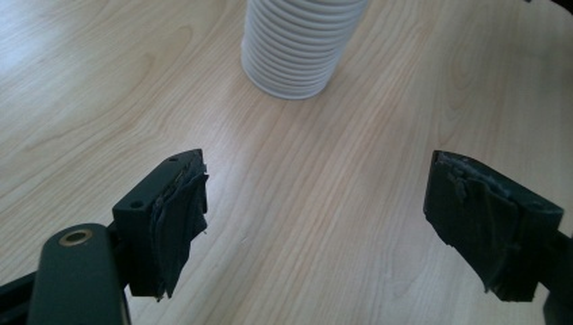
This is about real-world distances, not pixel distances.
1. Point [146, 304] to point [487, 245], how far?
approximately 14.7 cm
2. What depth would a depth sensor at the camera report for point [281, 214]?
approximately 17.9 cm
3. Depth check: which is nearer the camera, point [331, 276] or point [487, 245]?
point [487, 245]
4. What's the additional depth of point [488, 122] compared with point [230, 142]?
approximately 6.7 cm
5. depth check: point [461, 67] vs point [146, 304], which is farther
point [461, 67]
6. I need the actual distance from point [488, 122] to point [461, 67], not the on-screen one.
approximately 6.5 cm
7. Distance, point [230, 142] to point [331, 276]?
approximately 10.4 cm
